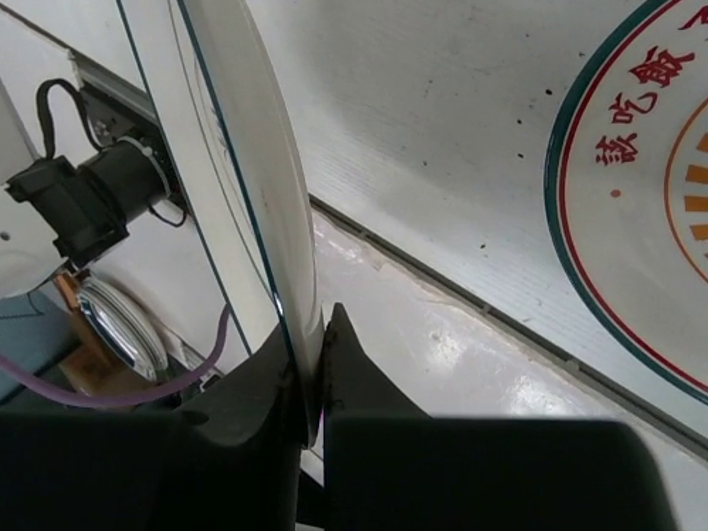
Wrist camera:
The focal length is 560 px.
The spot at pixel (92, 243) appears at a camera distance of 41.7 centimetres.
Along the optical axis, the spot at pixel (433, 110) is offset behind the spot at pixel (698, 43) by 8.8 centimetres.
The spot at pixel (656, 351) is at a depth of 25.9 centimetres.
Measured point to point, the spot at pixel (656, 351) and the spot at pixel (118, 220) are 39.0 centimetres apart.
